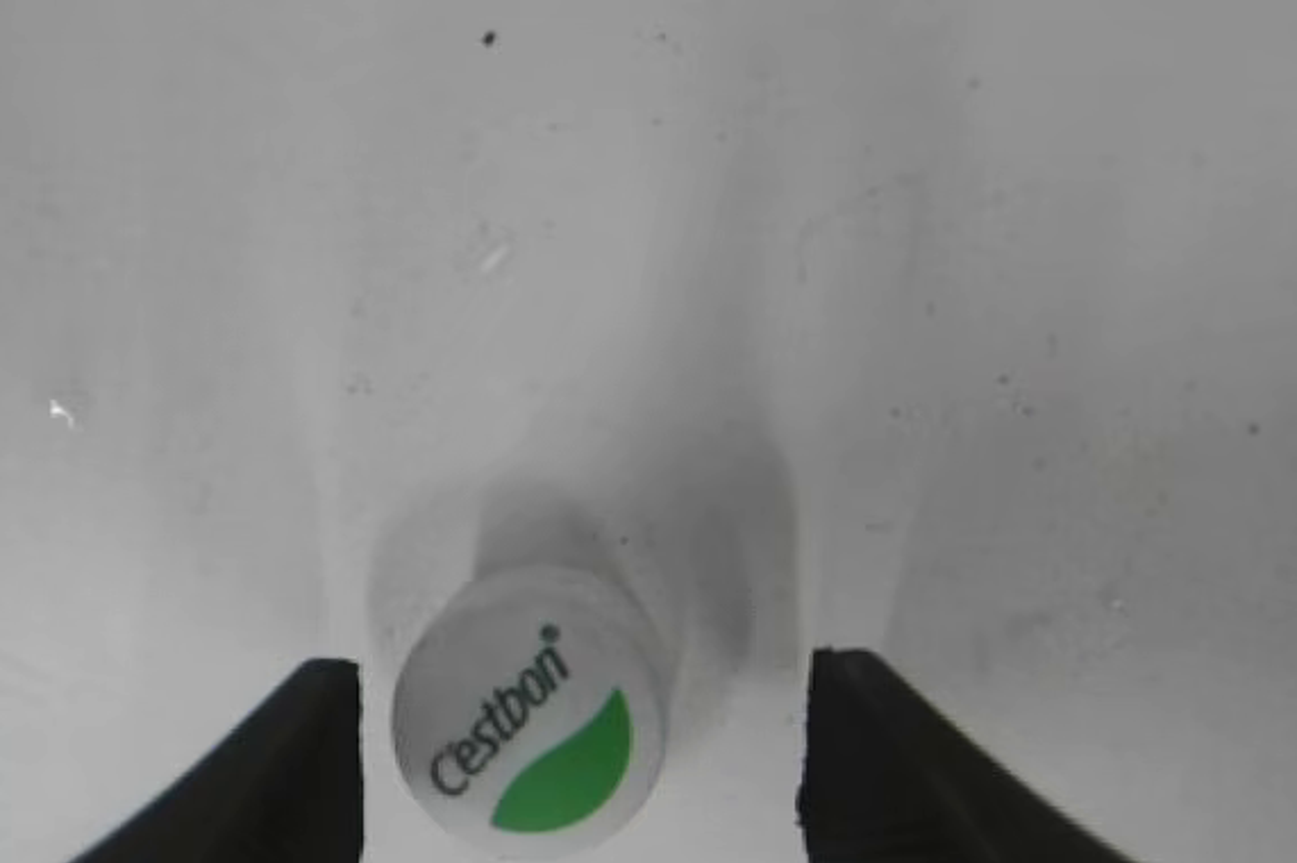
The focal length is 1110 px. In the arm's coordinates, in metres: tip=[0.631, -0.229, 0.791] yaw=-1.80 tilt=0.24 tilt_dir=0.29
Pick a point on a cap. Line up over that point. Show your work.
Cap: at (528, 741)
Where the gripper would land: (587, 737)
Error right in the image ~ -0.006 m
Error up in the image ~ 0.001 m
Image right, in the arm's axes = (cos(yaw), sin(yaw)) = (cos(-1.80), sin(-1.80)) = (-0.227, -0.974)
Image up, in the arm's axes = (-sin(yaw), cos(yaw)) = (0.974, -0.227)
Move = error right * image right + error up * image up = -0.006 * (-0.227, -0.974) + 0.001 * (0.974, -0.227) = (0.002, 0.006) m
Target = tip + move = (0.631, -0.229) + (0.002, 0.006) = (0.633, -0.223) m
Length of the move = sqrt(0.002**2 + 0.006**2) = 0.006 m
Already lined up (within 0.02 m)? 0.006 < 0.02, so yes
